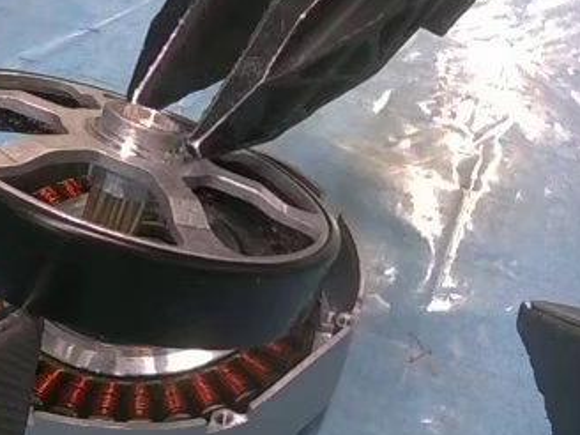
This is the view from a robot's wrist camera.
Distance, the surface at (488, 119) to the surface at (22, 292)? 24.4 cm
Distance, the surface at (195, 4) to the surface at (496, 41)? 24.5 cm
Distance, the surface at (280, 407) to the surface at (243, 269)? 4.6 cm
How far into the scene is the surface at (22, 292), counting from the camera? 9.2 cm
